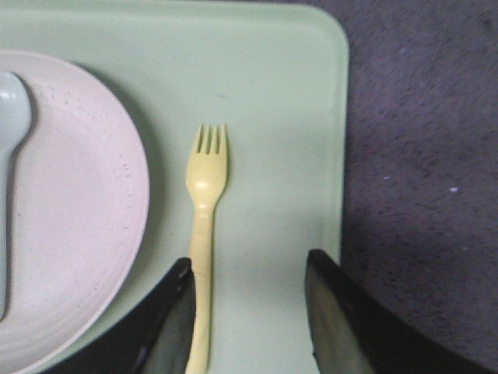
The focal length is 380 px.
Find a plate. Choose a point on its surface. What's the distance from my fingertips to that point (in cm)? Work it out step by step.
Where the fingertips would meet: pixel (256, 283), depth ≈ 11.7 cm
Plate: pixel (80, 195), depth ≈ 24.9 cm
Forward = object depth − fingertip depth = 24.9 − 11.7 = 13.2 cm
Right of the fingertips ≈ -11.0 cm
Down from the fingertips ≈ -2.1 cm
Total distance = √(forward² + right² + down²) = √(13.2² + (-11.0)² + (-2.1)²) = 17.3 cm
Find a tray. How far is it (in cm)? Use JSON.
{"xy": [260, 69], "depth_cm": 26.8}
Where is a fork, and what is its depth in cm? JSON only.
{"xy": [208, 161], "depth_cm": 24.9}
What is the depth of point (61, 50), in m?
0.275
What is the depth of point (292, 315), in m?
0.228
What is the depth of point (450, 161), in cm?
25.1
